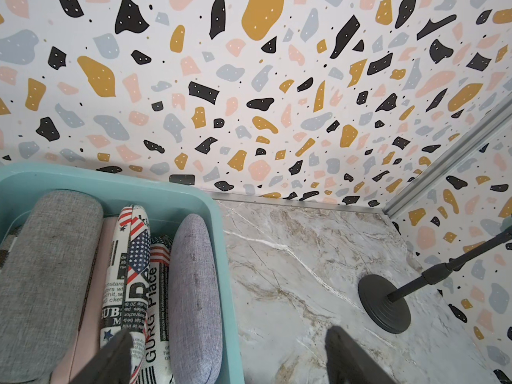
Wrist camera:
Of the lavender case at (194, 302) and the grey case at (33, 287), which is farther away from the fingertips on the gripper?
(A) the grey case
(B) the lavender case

A

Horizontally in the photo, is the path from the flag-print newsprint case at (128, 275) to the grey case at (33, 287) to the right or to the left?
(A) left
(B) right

A

